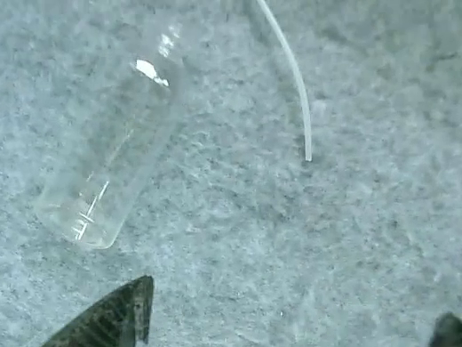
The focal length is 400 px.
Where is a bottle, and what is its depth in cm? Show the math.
Position in the image: (85, 200)
Edges: (65, 237), (180, 44)
Apparent size = √((180 − 65)² + (237 − 44)²) = 225 px
Physical size ≈ 11.9 cm
Distance from the camera = focal length × physical size ÷ apparent size = 400 × 11.9 ÷ 225 = 21.2 cm
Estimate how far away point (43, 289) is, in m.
0.229
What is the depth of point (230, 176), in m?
0.210
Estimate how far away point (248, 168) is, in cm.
20.8
